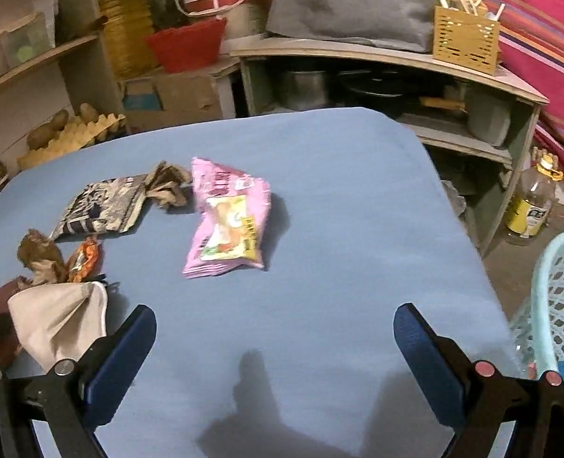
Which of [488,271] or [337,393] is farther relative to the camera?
[488,271]

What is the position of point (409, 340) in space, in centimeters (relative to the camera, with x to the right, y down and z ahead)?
(4.8, 4.2, 9.6)

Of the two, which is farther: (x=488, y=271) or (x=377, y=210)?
(x=488, y=271)

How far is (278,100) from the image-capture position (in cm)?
79.9

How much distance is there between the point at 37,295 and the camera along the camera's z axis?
0.154 m

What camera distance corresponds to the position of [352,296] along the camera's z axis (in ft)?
0.616

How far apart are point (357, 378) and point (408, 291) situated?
0.072 metres

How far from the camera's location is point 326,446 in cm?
11.9

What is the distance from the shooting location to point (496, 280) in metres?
0.724

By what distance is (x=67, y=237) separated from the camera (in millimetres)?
256

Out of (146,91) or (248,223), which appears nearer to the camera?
(248,223)

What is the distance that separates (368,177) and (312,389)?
20.9 centimetres

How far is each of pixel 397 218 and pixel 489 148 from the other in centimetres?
60.0

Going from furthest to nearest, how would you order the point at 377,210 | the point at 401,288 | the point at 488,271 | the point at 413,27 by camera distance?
the point at 488,271, the point at 413,27, the point at 377,210, the point at 401,288

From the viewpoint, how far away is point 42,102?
62.2cm

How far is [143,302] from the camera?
195 mm

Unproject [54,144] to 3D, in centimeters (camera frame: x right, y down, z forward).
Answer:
(-65.5, -24.4, 62.1)

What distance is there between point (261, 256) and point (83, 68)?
86.4cm

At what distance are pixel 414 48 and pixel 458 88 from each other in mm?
207

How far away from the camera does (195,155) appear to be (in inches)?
13.40

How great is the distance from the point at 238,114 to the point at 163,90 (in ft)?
0.685

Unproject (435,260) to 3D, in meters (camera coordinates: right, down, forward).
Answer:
(0.119, 0.024, 0.201)

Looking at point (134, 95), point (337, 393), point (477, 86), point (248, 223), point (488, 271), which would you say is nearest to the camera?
point (337, 393)
